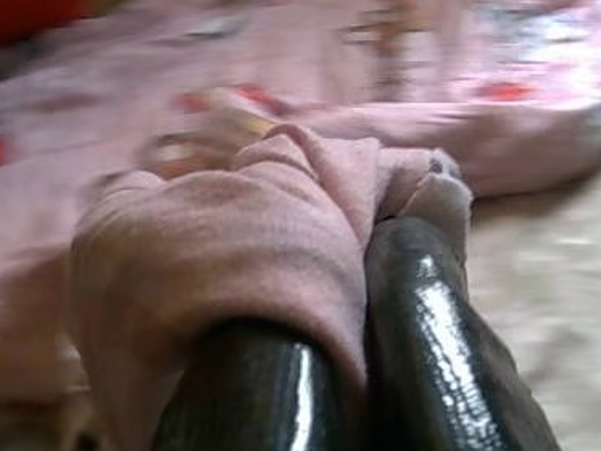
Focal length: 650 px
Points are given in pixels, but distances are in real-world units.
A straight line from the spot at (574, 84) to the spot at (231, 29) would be 51 cm long.
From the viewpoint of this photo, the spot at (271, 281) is 6 cm away.
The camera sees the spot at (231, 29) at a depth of 102 cm.
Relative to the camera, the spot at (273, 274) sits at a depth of 6 cm.
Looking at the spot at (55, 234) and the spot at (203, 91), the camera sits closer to the spot at (55, 234).
